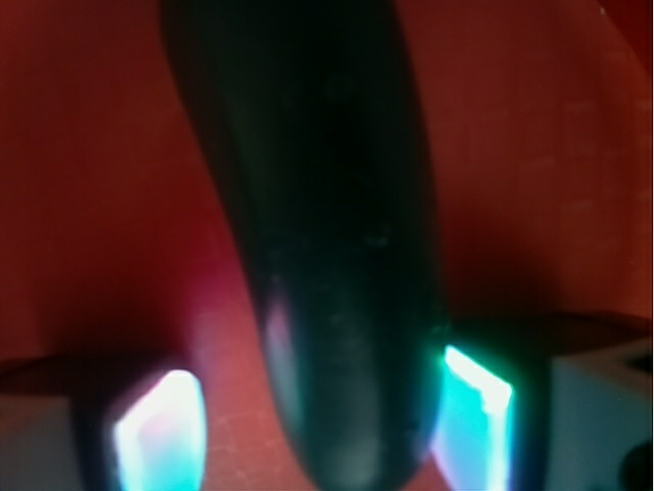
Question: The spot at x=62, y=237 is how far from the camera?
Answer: About 7.5 cm

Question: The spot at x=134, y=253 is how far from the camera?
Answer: About 7.6 cm

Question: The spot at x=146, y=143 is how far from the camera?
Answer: About 7.1 cm

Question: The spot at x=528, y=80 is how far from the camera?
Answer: About 6.8 cm

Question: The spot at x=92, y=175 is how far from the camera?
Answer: About 7.2 cm

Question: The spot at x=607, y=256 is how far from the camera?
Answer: About 7.6 cm

